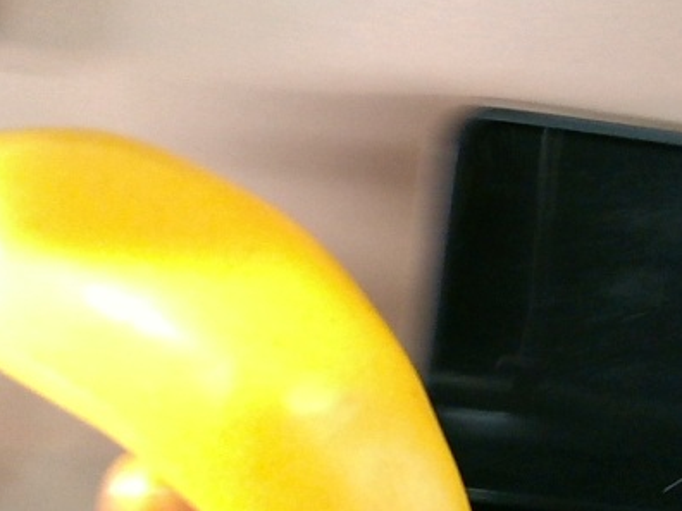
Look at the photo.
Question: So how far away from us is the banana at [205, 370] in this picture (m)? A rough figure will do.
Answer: 0.09

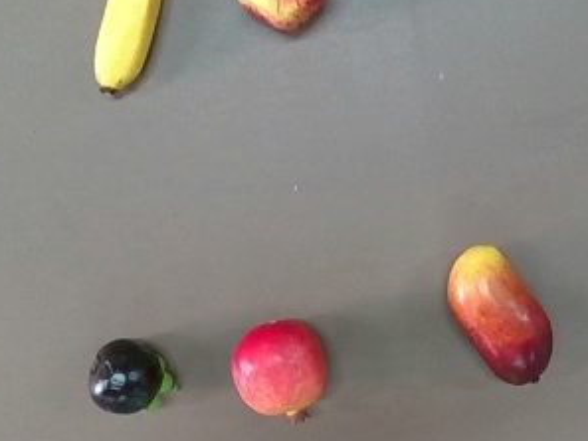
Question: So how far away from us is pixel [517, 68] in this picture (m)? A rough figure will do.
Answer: 0.61

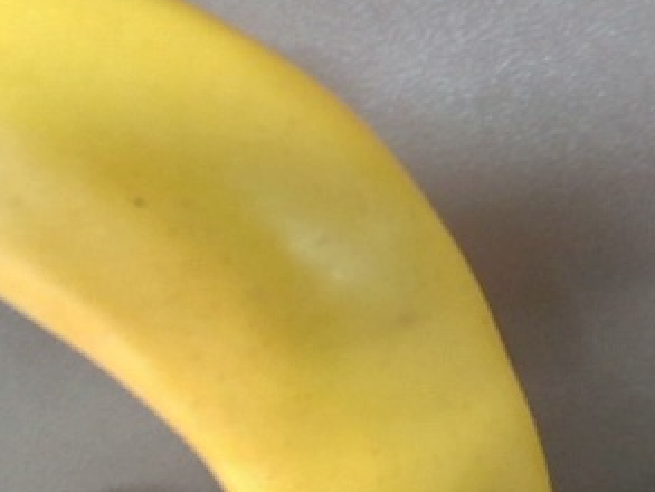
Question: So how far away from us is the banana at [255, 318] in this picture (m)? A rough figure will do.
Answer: 0.09

